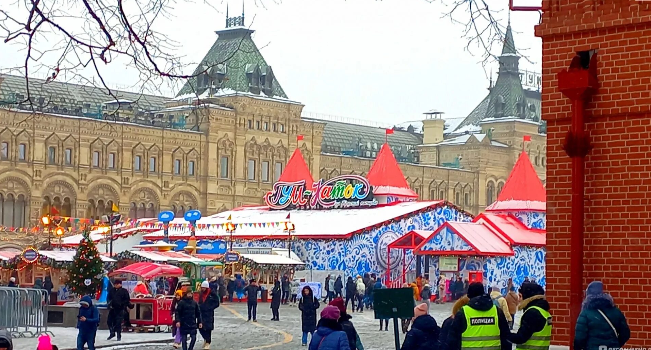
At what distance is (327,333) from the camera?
35.0ft

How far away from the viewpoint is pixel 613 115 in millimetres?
10385

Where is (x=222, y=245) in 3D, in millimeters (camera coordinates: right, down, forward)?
(-4267, 2915, 50888)

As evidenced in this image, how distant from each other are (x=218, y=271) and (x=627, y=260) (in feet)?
125

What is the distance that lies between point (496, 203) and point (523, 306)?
146 feet

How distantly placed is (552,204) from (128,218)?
60454mm

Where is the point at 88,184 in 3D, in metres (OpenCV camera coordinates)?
(-13.41, 0.54, 69.70)

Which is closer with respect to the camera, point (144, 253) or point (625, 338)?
point (625, 338)

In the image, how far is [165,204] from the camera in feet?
241

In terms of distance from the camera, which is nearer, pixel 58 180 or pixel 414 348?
pixel 414 348

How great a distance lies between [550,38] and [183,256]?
33216 millimetres

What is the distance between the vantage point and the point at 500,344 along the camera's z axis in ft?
30.1

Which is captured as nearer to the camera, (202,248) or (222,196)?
(202,248)

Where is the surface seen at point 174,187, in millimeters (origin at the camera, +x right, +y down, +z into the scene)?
(-9132, 759, 74151)

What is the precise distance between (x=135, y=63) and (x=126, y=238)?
45.8 m

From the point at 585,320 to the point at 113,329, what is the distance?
57.0ft

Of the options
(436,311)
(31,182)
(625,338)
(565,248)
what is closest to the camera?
(625,338)

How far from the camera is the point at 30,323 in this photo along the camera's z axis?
25099mm

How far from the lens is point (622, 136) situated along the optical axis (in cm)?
1035

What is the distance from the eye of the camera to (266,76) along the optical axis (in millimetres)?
79927

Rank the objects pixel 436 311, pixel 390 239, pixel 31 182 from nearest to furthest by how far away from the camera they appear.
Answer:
pixel 436 311
pixel 390 239
pixel 31 182

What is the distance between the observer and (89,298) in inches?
730

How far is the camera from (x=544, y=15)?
429 inches
